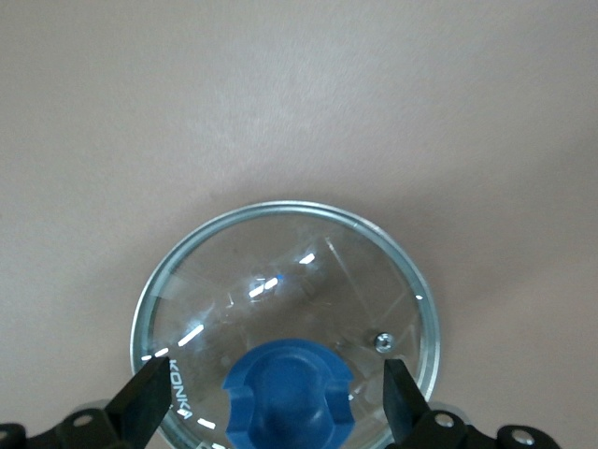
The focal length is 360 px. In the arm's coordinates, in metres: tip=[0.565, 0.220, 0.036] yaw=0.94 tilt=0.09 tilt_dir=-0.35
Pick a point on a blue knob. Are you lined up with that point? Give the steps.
Blue knob: pixel (285, 398)
Spot straight below the gripper: (279, 365)
Gap right in the picture ≈ 0.003 m
Gap up in the picture ≈ -0.010 m
Picture right, in the arm's axes = (cos(yaw), sin(yaw)) = (cos(0.94), sin(0.94)) = (0.590, 0.808)
Picture up, in the arm's axes = (-sin(yaw), cos(yaw)) = (-0.808, 0.590)
Move = gap right × picture right + gap up × picture up = 0.003 × (0.590, 0.808) + (-0.010) × (-0.808, 0.590) = (0.010, -0.003) m
Goal = tip + move = (0.565, 0.220) + (0.010, -0.003) = (0.575, 0.217) m
Length of the move = √(0.010² + (-0.003)²) = 0.010 m
Lined up (within 0.02 m)? 0.010 < 0.02, so yes
